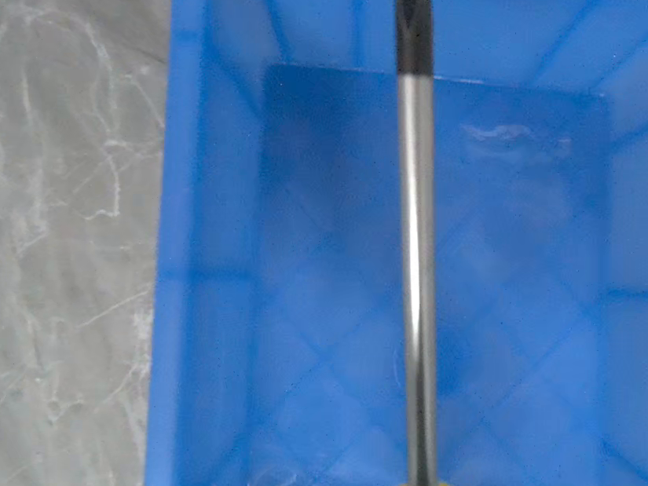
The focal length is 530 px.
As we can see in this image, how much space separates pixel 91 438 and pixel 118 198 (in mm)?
70

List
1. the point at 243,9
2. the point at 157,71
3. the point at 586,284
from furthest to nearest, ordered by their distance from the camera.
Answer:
the point at 157,71 > the point at 586,284 > the point at 243,9

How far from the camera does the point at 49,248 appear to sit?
0.186 meters

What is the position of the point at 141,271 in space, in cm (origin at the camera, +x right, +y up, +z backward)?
(-5.5, -0.9, -18.3)

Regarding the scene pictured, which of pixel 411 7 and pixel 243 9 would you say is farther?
pixel 243 9

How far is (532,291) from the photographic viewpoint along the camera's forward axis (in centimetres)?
16.7

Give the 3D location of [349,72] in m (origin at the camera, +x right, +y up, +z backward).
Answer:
(0.010, 0.052, -0.175)

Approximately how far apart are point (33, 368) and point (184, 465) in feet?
0.268

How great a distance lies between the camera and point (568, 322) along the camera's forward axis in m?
0.166

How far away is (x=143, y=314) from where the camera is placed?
182 millimetres

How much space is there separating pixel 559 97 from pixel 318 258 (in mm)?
96

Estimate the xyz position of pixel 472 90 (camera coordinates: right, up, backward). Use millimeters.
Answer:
(50, 48, -172)

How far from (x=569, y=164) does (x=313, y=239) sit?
8.9 centimetres

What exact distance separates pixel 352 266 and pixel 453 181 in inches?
1.68

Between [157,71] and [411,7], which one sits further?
[157,71]

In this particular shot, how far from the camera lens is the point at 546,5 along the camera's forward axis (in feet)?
0.406

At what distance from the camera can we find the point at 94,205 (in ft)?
0.608

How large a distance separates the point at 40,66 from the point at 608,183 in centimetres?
18.7

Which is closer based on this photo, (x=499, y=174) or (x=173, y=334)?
(x=173, y=334)

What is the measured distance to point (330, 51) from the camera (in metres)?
0.165

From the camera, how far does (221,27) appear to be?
136mm

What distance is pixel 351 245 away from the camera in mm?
173

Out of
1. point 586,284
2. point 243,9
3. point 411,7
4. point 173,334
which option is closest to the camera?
point 411,7
